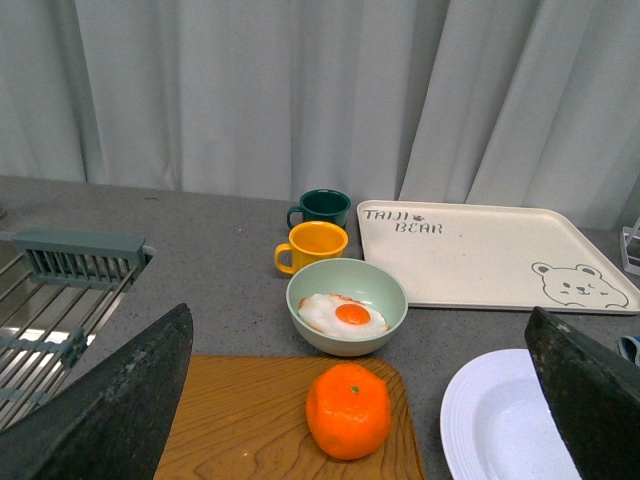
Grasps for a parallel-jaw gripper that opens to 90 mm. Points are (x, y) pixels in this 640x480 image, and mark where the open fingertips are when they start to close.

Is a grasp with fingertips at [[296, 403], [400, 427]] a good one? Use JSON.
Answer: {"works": true}

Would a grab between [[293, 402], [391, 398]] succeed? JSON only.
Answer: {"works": true}

